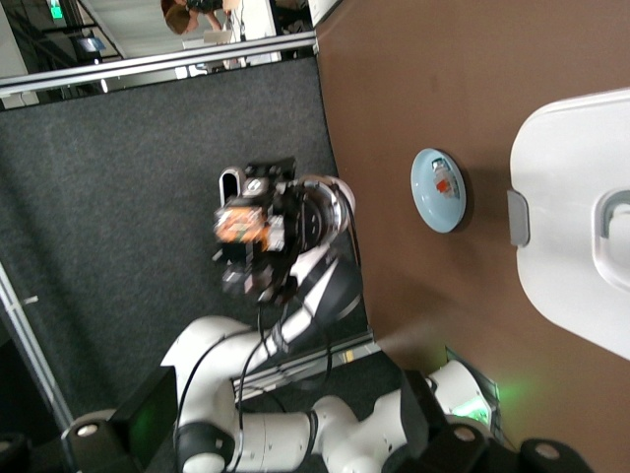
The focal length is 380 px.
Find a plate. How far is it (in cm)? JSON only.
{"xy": [438, 189], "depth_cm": 79.8}
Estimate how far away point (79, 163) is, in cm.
126.0
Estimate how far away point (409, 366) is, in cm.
127.6
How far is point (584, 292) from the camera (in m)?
0.370
